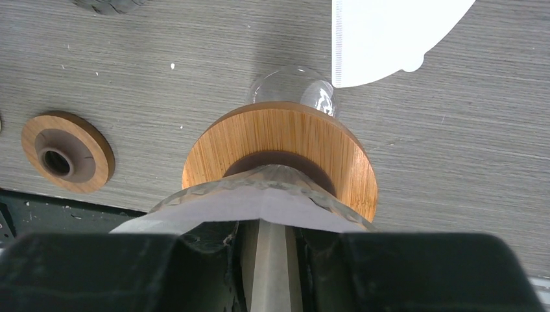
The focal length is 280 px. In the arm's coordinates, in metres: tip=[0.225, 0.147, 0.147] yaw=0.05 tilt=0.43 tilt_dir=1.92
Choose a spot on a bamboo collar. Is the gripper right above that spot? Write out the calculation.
Bamboo collar: at (292, 133)
Where the gripper would land: (293, 110)
Gap right in the image ≈ 0.011 m
Gap up in the image ≈ 0.036 m, ignoring height (the point only appears below the landing spot because of the viewpoint)
Image right, in the arm's axes = (cos(yaw), sin(yaw)) = (cos(0.05), sin(0.05)) = (0.999, 0.050)
Image up, in the arm's axes = (-sin(yaw), cos(yaw)) = (-0.050, 0.999)
Move = gap right * image right + gap up * image up = 0.011 * (0.999, 0.050) + 0.036 * (-0.050, 0.999) = (0.009, 0.037) m
New position = tip + move = (0.225, 0.147) + (0.009, 0.037) = (0.234, 0.184) m
Length of the move = sqrt(0.009^2 + 0.037^2) = 0.038 m
Lined up (within 0.02 m)? 0.038 >= 0.02, so no
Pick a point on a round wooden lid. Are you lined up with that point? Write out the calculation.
Round wooden lid: at (67, 153)
Where the gripper would land: (293, 110)
Gap right in the image ≈ -0.241 m
Gap up in the image ≈ -0.051 m
Image right, in the arm's axes = (cos(yaw), sin(yaw)) = (cos(0.05), sin(0.05)) = (0.999, 0.050)
Image up, in the arm's axes = (-sin(yaw), cos(yaw)) = (-0.050, 0.999)
Move = gap right * image right + gap up * image up = -0.241 * (0.999, 0.050) + (-0.051) * (-0.050, 0.999) = (-0.238, -0.063) m
New position = tip + move = (0.225, 0.147) + (-0.238, -0.063) = (-0.013, 0.084) m
Length of the move = sqrt((-0.238)^2 + (-0.063)^2) = 0.246 m
Lined up (within 0.02 m)? 0.246 >= 0.02, so no
